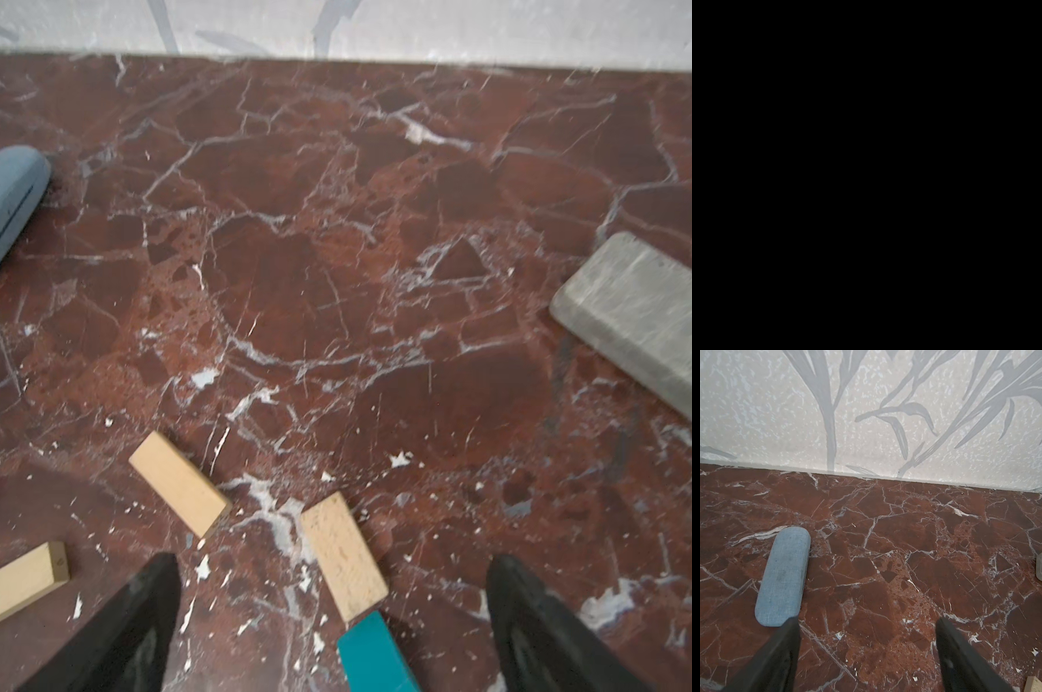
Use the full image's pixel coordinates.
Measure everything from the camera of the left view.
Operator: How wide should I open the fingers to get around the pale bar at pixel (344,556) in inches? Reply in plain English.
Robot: Side to side, the width of the pale bar at pixel (344,556) is about 1.2 in.
